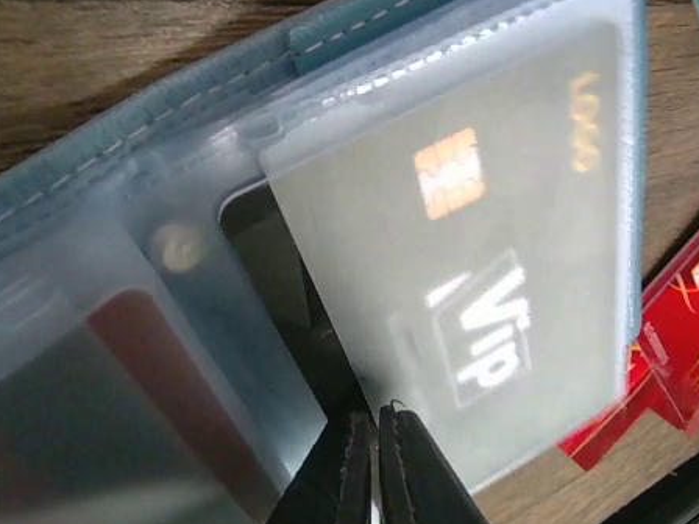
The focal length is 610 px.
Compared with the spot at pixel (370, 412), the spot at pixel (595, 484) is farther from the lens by 0.10 meters.
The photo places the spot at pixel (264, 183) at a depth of 0.06 meters.
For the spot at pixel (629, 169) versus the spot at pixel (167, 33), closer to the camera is the spot at pixel (167, 33).
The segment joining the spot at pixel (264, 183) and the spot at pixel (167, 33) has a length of 0.02 meters.
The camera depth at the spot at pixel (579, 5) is 0.07 meters.
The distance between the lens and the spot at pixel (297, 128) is 0.06 meters.
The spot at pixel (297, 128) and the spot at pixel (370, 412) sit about 0.05 meters from each other.
